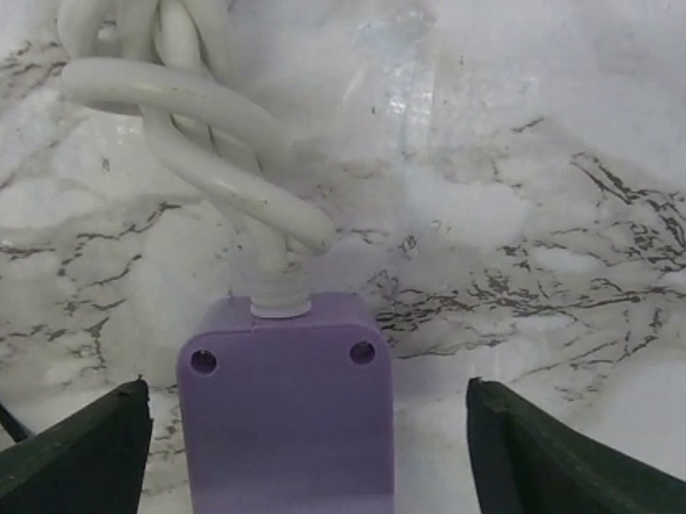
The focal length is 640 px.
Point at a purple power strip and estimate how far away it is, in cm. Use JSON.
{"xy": [287, 400], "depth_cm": 14.9}
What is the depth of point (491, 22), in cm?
15.9
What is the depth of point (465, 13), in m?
0.158
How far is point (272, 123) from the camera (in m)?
0.128
